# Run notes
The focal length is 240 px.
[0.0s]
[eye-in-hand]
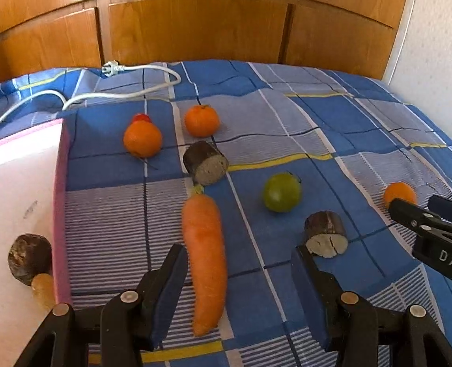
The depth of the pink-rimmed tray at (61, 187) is 0.180 m.
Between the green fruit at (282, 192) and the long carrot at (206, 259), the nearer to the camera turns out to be the long carrot.
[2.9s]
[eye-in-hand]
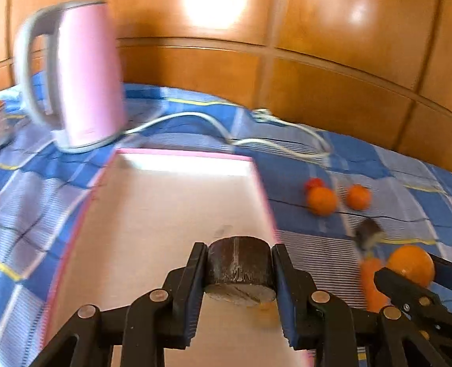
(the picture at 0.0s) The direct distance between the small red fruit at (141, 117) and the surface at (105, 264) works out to 0.161 m.
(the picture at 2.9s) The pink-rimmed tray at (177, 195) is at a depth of 0.283 m.
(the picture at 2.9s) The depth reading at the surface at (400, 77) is 0.411 m.
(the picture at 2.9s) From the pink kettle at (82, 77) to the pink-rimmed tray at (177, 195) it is 0.220 m.
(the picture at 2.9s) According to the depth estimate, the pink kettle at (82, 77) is 0.275 m from the camera.
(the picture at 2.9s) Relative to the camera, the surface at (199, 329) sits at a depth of 0.163 m.
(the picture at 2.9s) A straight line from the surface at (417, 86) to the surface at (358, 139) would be 0.214 m long.
